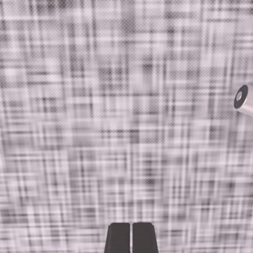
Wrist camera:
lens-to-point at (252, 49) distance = 9.7 in
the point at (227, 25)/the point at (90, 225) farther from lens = the point at (90, 225)
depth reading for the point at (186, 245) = 12.3 in
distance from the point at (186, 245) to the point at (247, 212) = 2.2 in
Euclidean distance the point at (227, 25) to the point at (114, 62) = 2.9 in
